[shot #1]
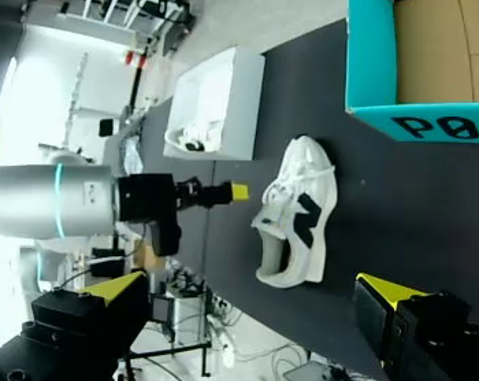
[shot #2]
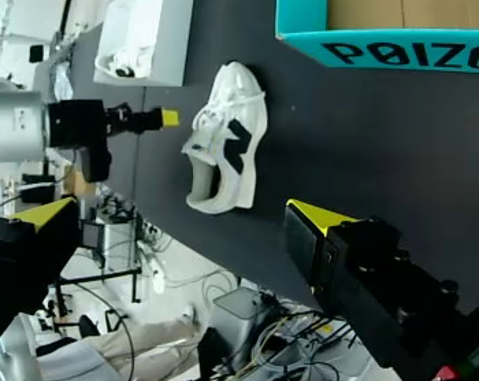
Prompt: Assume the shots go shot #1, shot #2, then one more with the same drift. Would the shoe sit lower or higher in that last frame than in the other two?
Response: higher

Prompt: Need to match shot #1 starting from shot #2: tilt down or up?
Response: up

